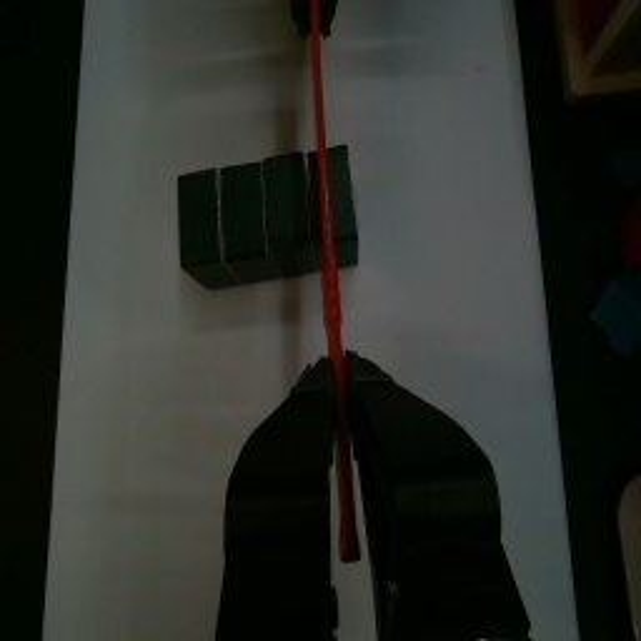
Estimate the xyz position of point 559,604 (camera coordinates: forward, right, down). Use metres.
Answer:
(0.187, 0.114, 0.103)

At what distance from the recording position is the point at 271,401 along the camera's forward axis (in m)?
0.211

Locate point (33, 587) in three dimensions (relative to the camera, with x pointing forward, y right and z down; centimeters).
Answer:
(20.9, -15.5, 10.7)

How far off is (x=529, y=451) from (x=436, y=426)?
0.462 feet

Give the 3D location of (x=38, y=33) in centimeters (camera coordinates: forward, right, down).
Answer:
(25.7, -18.8, -14.3)

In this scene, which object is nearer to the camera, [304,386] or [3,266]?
[304,386]

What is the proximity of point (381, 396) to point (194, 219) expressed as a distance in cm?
12.4

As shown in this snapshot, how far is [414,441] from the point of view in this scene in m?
0.082

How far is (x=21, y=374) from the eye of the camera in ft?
0.740

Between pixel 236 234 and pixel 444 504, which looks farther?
pixel 236 234

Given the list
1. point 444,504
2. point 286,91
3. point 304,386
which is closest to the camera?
point 444,504

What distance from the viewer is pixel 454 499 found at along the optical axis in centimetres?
7.2

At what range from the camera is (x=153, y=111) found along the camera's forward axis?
0.797ft

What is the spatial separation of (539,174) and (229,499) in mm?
217

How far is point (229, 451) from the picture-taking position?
0.687 ft

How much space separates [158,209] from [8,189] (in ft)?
0.329

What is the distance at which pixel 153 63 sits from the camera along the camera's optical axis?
0.248 m

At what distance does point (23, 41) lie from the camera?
0.258m

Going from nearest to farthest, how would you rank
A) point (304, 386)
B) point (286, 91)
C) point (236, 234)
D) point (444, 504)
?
point (444, 504), point (304, 386), point (236, 234), point (286, 91)

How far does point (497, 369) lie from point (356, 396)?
12.8 cm

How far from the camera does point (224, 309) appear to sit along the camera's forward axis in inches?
8.67

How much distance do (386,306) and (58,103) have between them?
230 mm
